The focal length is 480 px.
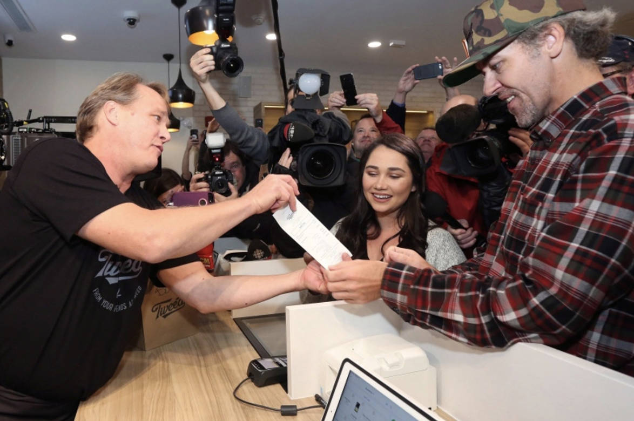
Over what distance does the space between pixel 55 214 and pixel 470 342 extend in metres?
0.92

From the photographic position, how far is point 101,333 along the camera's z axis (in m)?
1.21

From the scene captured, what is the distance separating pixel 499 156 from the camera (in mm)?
1546

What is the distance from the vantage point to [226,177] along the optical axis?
2320 millimetres

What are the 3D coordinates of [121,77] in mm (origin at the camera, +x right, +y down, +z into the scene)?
(-541, -367, 1323)

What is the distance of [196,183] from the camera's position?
2.34m

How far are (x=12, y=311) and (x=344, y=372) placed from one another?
80cm

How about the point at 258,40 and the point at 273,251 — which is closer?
the point at 273,251

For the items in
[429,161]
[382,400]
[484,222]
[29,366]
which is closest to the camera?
[382,400]

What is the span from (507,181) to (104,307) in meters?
1.29

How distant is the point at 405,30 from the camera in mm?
4762

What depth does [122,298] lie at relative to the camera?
124 centimetres

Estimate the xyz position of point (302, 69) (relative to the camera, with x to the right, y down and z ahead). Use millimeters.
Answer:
(-57, -541, 1830)

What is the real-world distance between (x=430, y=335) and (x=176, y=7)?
149 inches

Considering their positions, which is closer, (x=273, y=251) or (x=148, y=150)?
(x=148, y=150)

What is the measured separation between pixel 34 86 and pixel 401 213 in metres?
5.65

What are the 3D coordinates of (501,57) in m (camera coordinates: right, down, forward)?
(0.40, -0.33, 1.03)

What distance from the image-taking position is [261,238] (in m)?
2.57

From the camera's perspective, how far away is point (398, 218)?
70.9 inches

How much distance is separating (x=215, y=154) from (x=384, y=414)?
1.75 meters

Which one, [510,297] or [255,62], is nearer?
[510,297]

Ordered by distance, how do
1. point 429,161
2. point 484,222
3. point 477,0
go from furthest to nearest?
1. point 477,0
2. point 429,161
3. point 484,222

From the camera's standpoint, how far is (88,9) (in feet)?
13.3
